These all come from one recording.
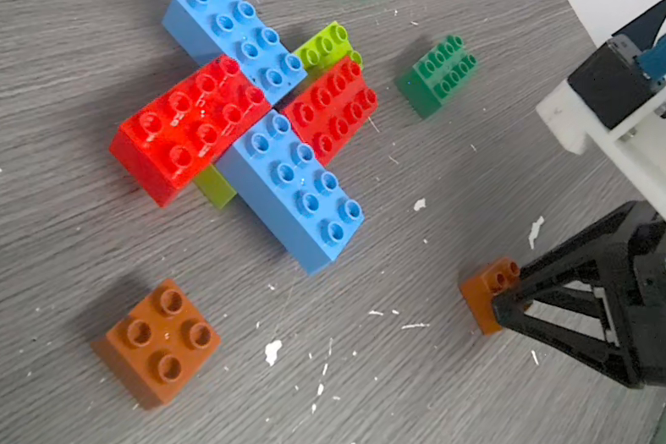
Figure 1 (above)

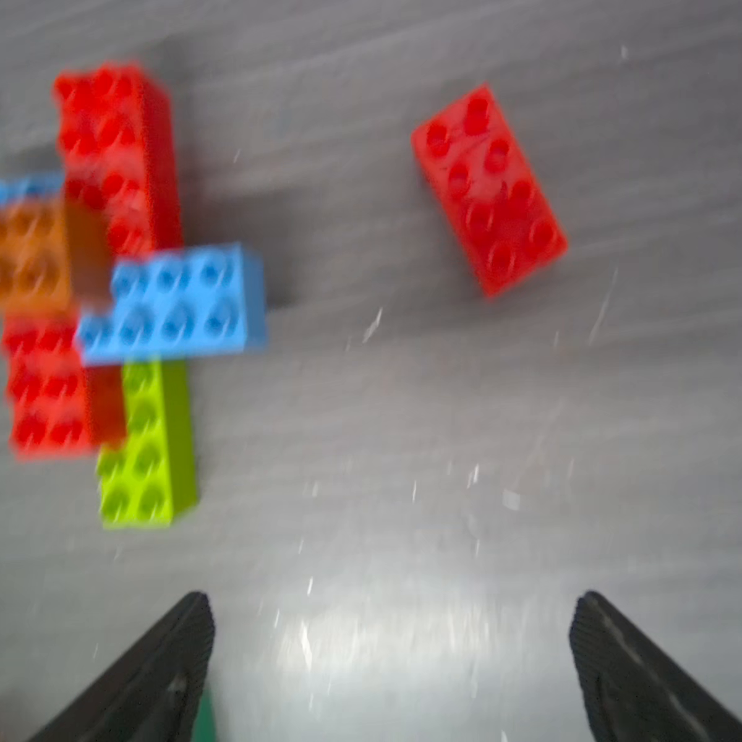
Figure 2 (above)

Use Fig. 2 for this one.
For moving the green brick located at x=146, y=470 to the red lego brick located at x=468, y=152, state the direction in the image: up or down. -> Up
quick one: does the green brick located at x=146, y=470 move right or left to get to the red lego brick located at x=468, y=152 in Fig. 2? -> Right
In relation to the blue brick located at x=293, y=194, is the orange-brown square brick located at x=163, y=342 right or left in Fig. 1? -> Left
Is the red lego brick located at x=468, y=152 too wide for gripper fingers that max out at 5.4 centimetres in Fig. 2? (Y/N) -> N
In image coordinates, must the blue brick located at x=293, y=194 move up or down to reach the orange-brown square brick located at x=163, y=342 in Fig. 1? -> Down
